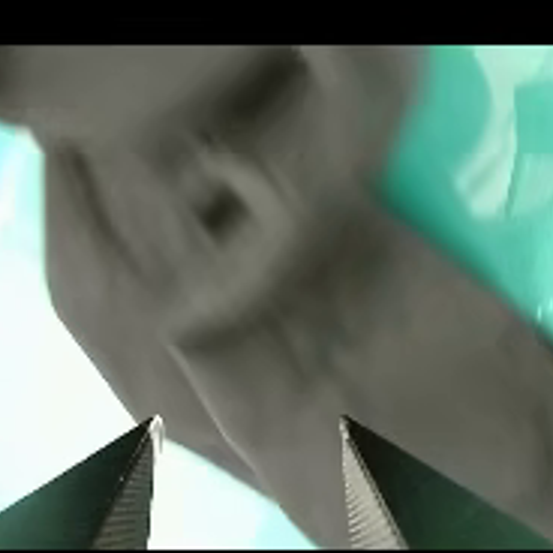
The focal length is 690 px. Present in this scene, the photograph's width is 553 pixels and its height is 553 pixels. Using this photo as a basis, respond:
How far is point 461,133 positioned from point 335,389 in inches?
4.39

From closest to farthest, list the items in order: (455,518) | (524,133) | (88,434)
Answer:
1. (455,518)
2. (524,133)
3. (88,434)

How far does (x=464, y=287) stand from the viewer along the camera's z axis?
264mm

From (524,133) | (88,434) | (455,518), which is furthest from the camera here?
(88,434)

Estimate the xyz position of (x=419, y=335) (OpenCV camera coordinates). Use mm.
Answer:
(55, 23, 274)

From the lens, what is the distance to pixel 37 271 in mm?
323

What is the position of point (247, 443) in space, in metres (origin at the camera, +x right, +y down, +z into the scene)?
(-0.013, 0.076, 0.308)

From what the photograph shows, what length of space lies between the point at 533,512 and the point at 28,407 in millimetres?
243

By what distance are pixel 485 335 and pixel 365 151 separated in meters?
0.082

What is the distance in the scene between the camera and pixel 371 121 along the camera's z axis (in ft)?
0.832

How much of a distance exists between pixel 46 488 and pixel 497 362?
19.4 centimetres

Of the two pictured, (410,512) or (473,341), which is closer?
(410,512)

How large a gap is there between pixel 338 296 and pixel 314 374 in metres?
0.037

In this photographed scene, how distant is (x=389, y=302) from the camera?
0.900 ft

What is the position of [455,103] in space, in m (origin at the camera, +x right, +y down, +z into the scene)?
(0.060, -0.058, 0.248)

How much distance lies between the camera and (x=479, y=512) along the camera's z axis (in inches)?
4.65

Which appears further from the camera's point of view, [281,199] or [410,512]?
[281,199]

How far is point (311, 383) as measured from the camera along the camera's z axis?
0.294 metres

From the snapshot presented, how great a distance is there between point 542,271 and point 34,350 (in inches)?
9.16

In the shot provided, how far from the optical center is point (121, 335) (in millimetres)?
314

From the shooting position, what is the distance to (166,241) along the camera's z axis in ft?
0.954

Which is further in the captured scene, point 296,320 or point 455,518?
point 296,320

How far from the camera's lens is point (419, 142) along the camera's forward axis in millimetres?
256
